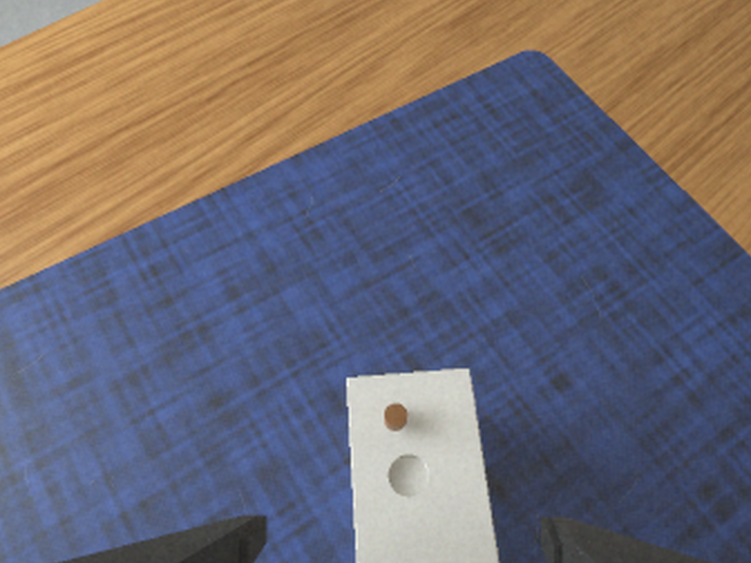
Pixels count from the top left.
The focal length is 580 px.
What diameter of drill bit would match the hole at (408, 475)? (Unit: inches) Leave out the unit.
0.6
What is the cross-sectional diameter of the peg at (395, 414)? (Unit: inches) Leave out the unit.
0.3
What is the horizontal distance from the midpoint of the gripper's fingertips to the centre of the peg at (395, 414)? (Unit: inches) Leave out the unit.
1.6
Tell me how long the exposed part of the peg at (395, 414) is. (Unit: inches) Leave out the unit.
0.3
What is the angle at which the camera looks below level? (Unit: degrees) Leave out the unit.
62
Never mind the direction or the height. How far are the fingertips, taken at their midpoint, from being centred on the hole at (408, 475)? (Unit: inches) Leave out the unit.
0.8
